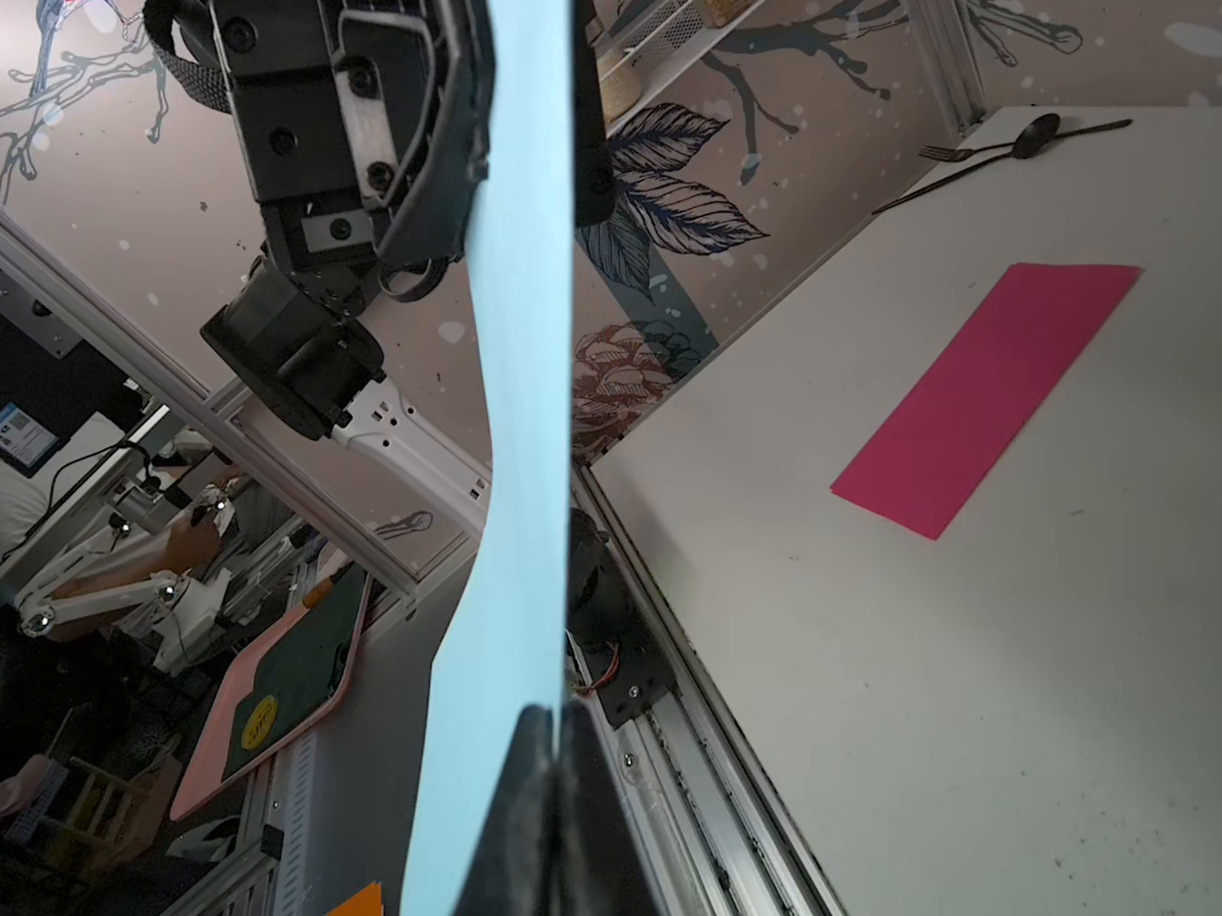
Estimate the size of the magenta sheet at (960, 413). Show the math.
Actual size ≈ 29.6 cm
Edges: (882, 515), (1076, 265)
Apparent size = sqrt((1076 - 882)^2 + (515 - 265)^2) = 316 px
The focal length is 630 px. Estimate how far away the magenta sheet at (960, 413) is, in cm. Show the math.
Distance from the camera = focal length * actual size / apparent size = 630 * 29.6 / 316 = 59.0 cm
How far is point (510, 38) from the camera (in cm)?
9.1
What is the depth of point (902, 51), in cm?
84.7
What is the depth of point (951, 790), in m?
0.386
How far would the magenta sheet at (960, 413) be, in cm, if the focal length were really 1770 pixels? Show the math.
Distance from the camera = focal length * actual size / apparent size = 1770 * 29.6 / 316 = 165.8 cm
